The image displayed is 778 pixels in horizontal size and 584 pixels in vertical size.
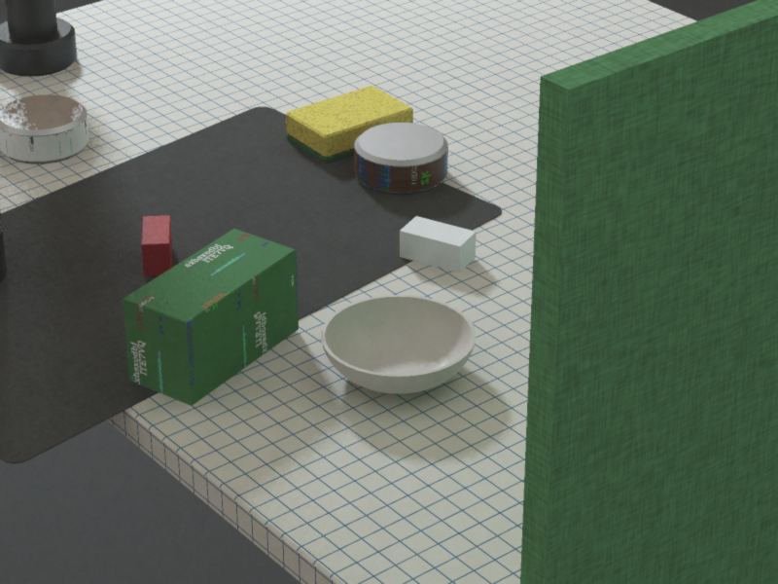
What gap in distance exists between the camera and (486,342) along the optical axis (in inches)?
61.68

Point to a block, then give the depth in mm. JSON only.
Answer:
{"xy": [438, 244], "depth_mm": 1656}

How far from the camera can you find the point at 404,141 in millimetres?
1794

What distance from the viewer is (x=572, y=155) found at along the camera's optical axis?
38.03 inches

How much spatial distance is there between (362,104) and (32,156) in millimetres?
311

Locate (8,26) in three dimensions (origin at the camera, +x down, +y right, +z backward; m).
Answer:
(-0.269, -0.386, -2.012)

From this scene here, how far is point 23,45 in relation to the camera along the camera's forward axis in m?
1.988

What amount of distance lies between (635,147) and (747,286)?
151 mm

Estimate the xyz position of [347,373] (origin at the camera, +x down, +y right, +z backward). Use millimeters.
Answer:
(61, -31, -1478)

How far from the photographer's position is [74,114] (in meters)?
1.847

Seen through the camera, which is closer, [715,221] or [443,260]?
[715,221]

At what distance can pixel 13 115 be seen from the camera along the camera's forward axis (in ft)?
6.056

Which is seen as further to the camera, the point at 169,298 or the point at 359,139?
the point at 359,139

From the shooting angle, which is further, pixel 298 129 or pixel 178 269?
pixel 298 129

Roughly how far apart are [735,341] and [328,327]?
47.2 cm

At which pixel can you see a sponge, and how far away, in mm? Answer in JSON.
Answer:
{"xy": [342, 122], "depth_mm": 1842}

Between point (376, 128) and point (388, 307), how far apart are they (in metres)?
0.302

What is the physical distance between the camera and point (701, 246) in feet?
3.487

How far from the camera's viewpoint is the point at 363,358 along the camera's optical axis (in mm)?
1539
